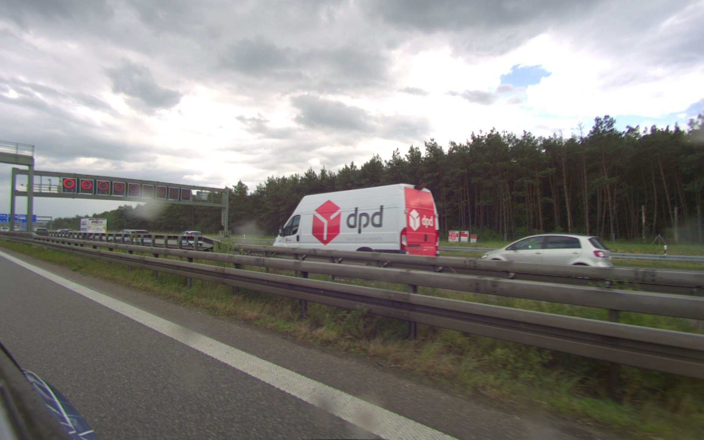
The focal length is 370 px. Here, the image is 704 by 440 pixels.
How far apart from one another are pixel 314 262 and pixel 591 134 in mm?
47292

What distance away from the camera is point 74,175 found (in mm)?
46657

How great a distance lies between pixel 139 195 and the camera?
51.7 metres

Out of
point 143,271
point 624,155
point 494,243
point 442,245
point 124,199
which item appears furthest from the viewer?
point 124,199

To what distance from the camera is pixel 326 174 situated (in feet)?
234

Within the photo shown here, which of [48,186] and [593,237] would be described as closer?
[593,237]

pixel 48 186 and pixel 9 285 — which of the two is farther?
pixel 48 186

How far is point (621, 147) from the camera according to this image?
1456 inches

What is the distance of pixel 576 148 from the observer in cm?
4490

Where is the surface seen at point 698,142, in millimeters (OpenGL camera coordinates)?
(33084, 6938, -34401)

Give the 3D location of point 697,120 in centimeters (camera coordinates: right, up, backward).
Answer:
(3693, 1000, -3845)

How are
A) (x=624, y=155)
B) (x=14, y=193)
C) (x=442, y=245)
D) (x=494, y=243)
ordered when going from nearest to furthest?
(x=494, y=243) < (x=442, y=245) < (x=624, y=155) < (x=14, y=193)

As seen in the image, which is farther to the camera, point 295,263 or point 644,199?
point 644,199

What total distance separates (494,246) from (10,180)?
54510 mm

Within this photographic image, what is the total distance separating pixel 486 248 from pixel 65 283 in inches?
411

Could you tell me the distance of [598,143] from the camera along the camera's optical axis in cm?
4295

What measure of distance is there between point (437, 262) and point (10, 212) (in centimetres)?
5370

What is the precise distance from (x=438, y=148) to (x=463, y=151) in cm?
484

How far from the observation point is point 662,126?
158 feet

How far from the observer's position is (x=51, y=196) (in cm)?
4487

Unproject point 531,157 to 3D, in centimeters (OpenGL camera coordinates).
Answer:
(2209, 707, -4360)

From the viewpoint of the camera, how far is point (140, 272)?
10.8m

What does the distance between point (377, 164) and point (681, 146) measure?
122ft
